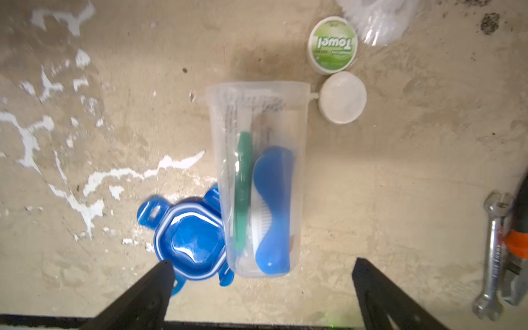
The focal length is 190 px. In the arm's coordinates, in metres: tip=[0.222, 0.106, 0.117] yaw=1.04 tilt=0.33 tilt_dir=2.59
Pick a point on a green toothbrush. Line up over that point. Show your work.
Green toothbrush: pixel (241, 212)
Where the gripper would land: (263, 229)
Offset right in the picture: about -0.017 m
Offset up in the picture: about 0.012 m
Picture right, in the arm's axes = (cos(yaw), sin(yaw)) = (cos(1.04), sin(1.04)) = (0.506, 0.862)
Picture up, in the arm's axes = (-sin(yaw), cos(yaw)) = (-0.862, 0.506)
Move = offset right * picture right + offset up * picture up = -0.017 * (0.506, 0.862) + 0.012 * (-0.862, 0.506) = (-0.019, -0.009) m
Goal = tip + move = (0.222, 0.106) + (-0.019, -0.009) = (0.203, 0.097) m
Distance to move = sqrt((-0.019)^2 + (-0.009)^2) = 0.021 m
Already lined up (within 0.02 m)? 0.021 >= 0.02, so no
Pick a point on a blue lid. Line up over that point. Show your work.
Blue lid: pixel (187, 225)
Where the gripper would land: (263, 229)
Offset right in the picture: about -0.085 m
Offset up in the picture: about -0.028 m, ignoring height (the point only appears above the landing spot because of the viewpoint)
Picture right, in the arm's axes = (cos(yaw), sin(yaw)) = (cos(1.04), sin(1.04)) = (0.506, 0.862)
Picture up, in the arm's axes = (-sin(yaw), cos(yaw)) = (-0.862, 0.506)
Move = offset right * picture right + offset up * picture up = -0.085 * (0.506, 0.862) + (-0.028) * (-0.862, 0.506) = (-0.019, -0.087) m
Goal = tip + move = (0.222, 0.106) + (-0.019, -0.087) = (0.203, 0.019) m
Distance to move = sqrt((-0.019)^2 + (-0.087)^2) = 0.089 m
Already lined up (within 0.02 m)? 0.089 >= 0.02, so no
